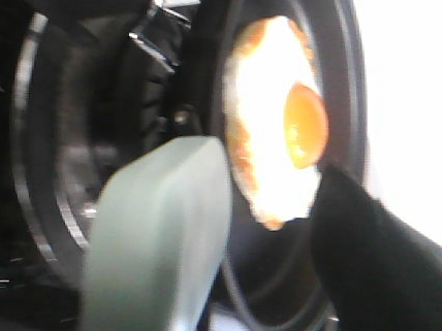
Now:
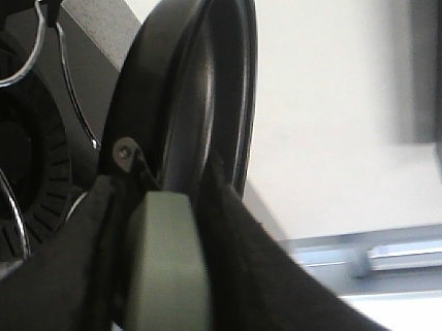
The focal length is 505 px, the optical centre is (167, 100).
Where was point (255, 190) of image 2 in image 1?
hidden
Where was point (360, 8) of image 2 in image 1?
out of view
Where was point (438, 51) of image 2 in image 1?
out of view
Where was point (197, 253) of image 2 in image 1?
on the gripper
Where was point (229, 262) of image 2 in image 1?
on the gripper
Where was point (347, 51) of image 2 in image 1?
out of view
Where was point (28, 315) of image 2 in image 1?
on the gripper
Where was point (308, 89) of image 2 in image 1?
out of view
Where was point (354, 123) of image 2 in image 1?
out of view
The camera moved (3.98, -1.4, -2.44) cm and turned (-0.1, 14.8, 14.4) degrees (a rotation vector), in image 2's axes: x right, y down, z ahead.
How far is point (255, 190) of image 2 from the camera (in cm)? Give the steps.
In image 1: hidden, so can't triangulate
Depth by eye: about 98.7 cm
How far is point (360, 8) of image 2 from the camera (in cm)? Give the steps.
In image 1: out of view, so can't triangulate
Depth by eye: about 56.0 cm
